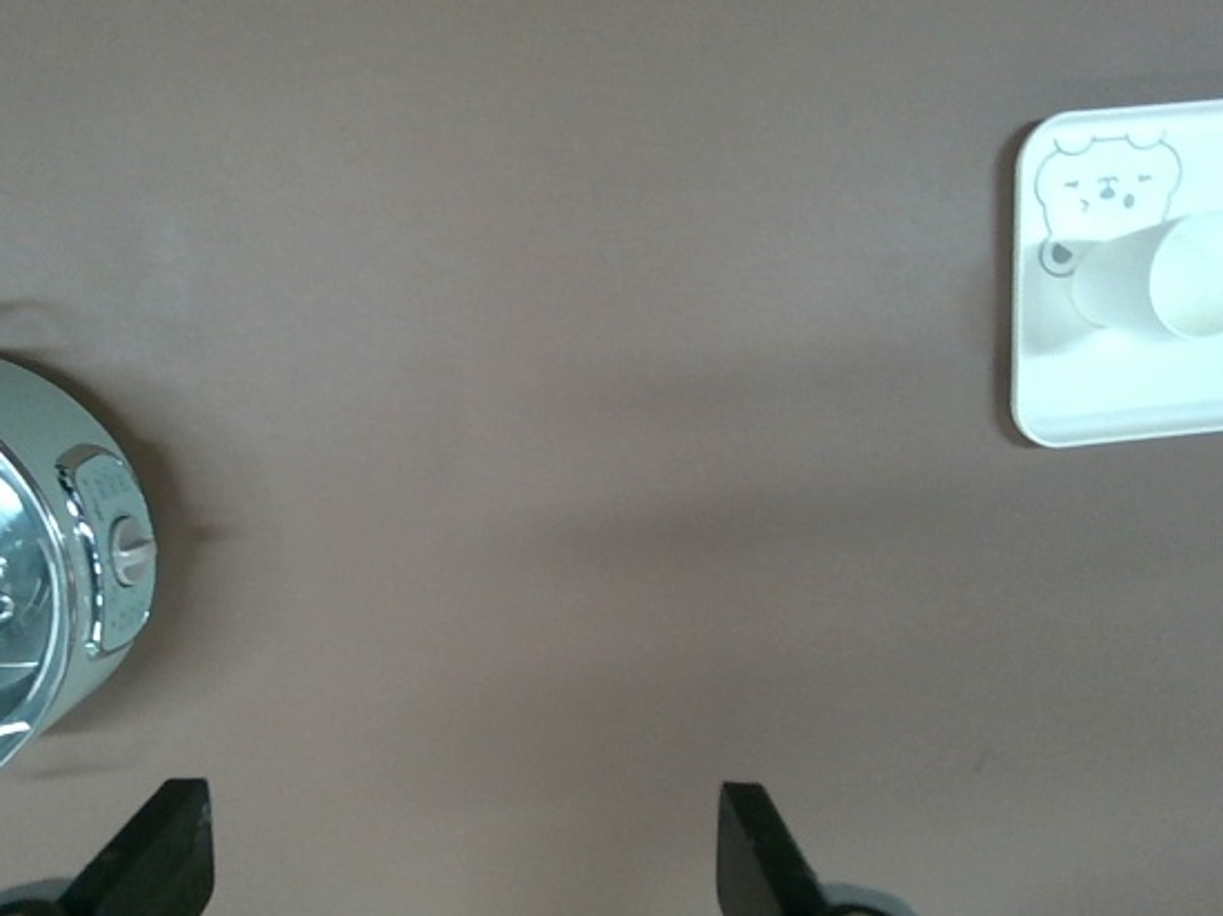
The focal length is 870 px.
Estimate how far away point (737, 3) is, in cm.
54.5
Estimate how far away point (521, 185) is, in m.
0.556
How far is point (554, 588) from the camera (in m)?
0.607
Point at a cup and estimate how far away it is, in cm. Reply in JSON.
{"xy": [1150, 281], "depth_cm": 50.9}
